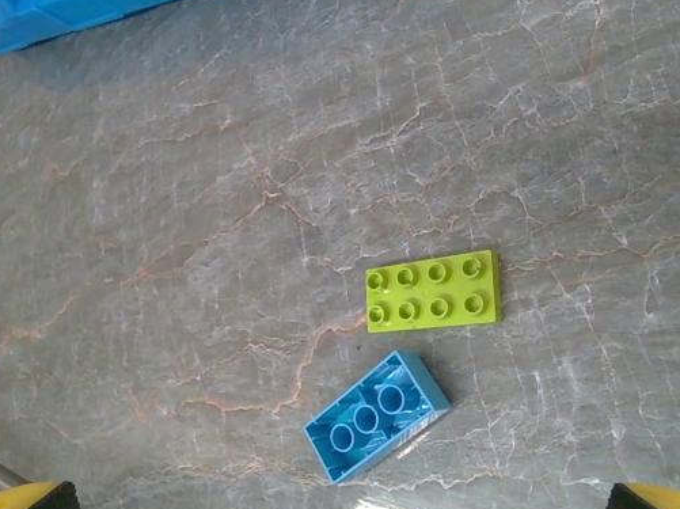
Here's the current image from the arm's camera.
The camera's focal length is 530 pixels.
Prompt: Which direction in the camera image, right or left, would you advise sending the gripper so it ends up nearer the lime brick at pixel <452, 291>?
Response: right

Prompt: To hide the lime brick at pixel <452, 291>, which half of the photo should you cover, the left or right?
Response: right

